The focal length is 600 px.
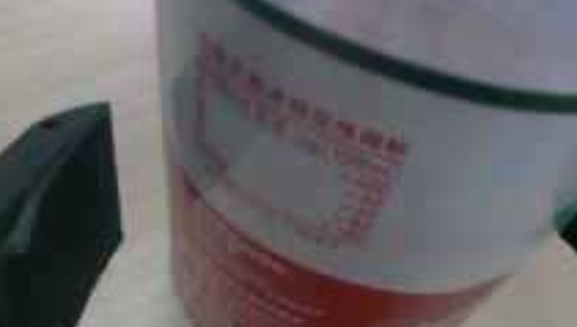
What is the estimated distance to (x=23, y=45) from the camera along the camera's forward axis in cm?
20.4

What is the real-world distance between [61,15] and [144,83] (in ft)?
0.15

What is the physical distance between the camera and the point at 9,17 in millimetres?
211

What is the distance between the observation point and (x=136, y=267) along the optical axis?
165 mm

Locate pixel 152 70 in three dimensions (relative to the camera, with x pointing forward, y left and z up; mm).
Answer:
(205, 47, 33)

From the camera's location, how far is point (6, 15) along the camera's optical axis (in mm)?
212

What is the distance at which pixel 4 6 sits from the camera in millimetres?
214

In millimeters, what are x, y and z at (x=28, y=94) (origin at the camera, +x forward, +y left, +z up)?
(193, 85, 23)

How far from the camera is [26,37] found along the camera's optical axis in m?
0.21

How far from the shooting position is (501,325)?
16.8cm

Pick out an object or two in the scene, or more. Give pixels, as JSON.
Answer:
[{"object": "bottle", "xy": [388, 86]}]

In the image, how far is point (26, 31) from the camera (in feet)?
0.68
